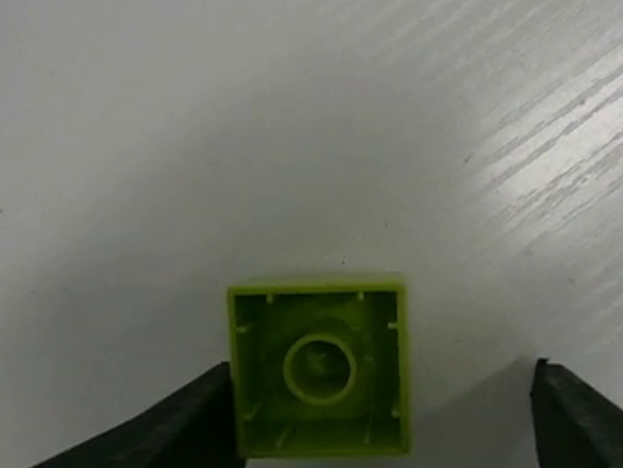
What's the spatial distance between the spot at (30, 414) and the spot at (268, 429), in cm? Leave out the unit.
Answer:
5.6
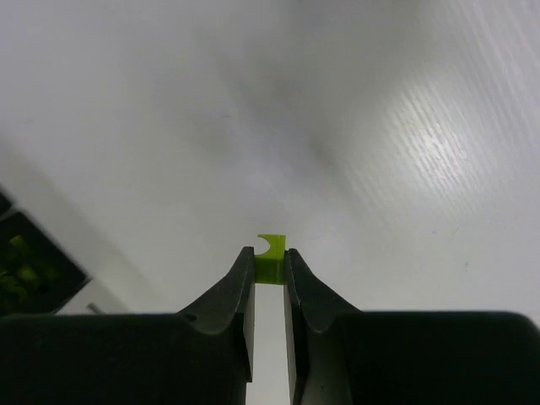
What's the spatial distance between the spot at (447, 115) and the spot at (56, 258), in cm? Leave out the unit.
Answer:
30.1
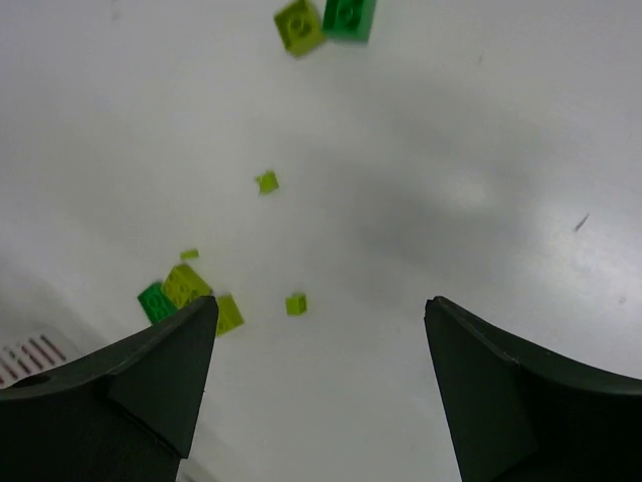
What's the spatial distance between the spot at (383, 143) and the spot at (512, 81), in cm? Leave out the unit.
Answer:
9.9
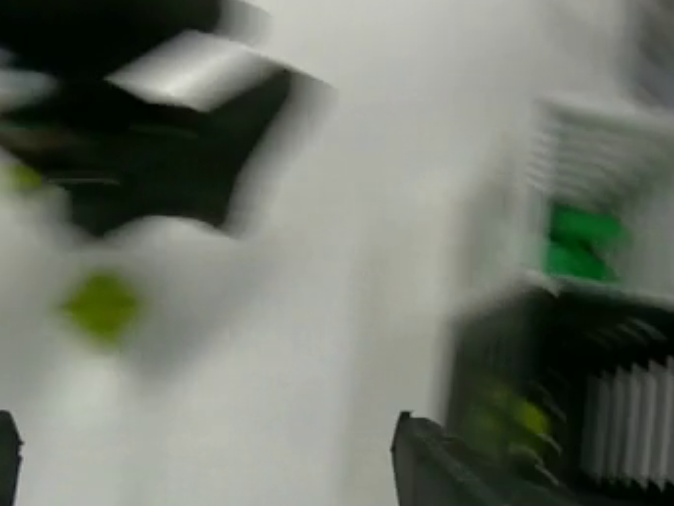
What's the spatial distance between the spot at (414, 122) and the spot at (322, 163), in cm? Leave out the unit.
Answer:
5.9
